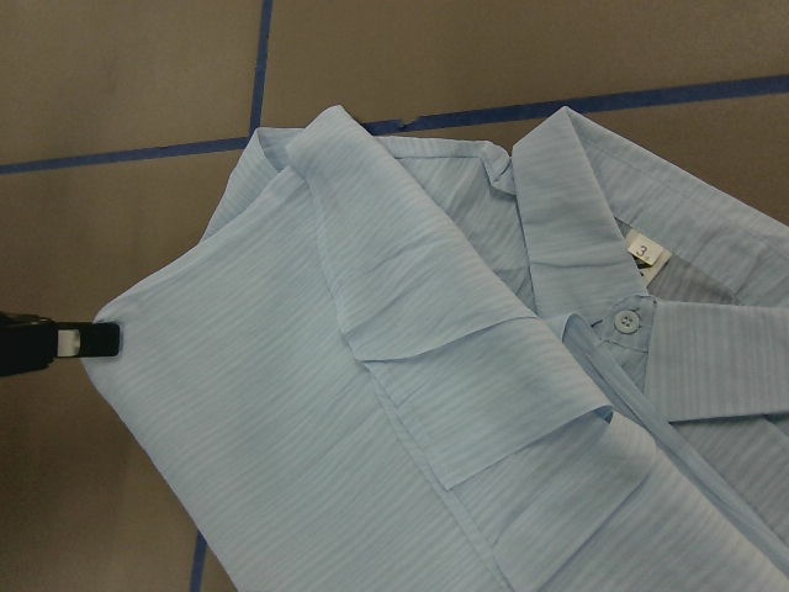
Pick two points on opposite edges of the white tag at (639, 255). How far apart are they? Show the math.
Actual size: about 2.1 cm
Opposite edges: (627, 246), (660, 270)
Size in pixels = sqrt((660 - 627)^2 + (270 - 246)^2) = 41 px
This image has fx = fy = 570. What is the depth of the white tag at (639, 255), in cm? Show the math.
Depth = focal length * actual size / size in pixels = 570 * 2.1 / 41 = 29.2 cm
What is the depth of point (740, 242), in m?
0.292
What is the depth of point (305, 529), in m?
0.361
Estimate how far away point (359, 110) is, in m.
0.399
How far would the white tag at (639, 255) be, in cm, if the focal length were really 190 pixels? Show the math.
Depth = focal length * actual size / size in pixels = 190 * 2.1 / 41 = 9.7 cm
